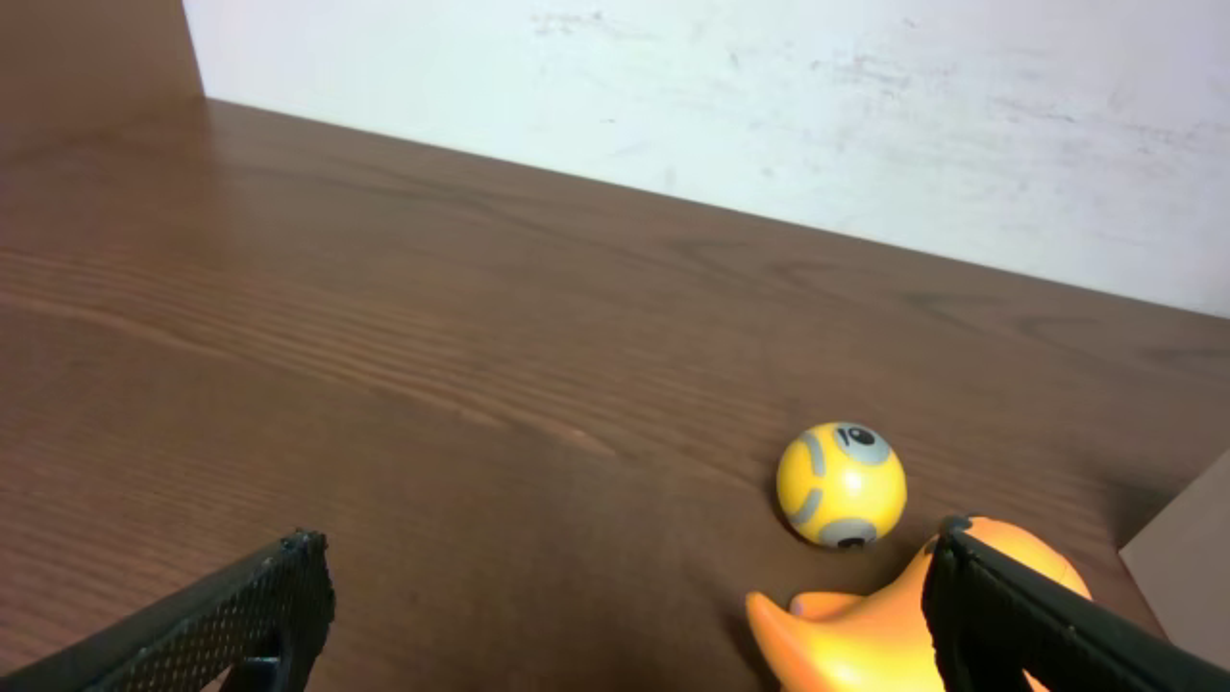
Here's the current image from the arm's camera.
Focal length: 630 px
Someone sees this photo directly on a screen. Which half, right or left, should they look at to find the orange-yellow toy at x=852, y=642?
A: left
B: right
=> B
Working up from the photo's lower edge, would the orange-yellow toy be met sooner than the yellow ball?
A: yes
B: no
=> A
With col = int(2 * x / width), which index would the yellow ball get, column 0 or column 1?
A: column 1
B: column 0
=> A
To put the orange-yellow toy at the image centre by turning the camera, should the camera turn left or right?
A: right
B: left
=> A
Which of the yellow ball or the orange-yellow toy sits with a smaller gap to the image's lower border?
A: the yellow ball
B: the orange-yellow toy
=> B
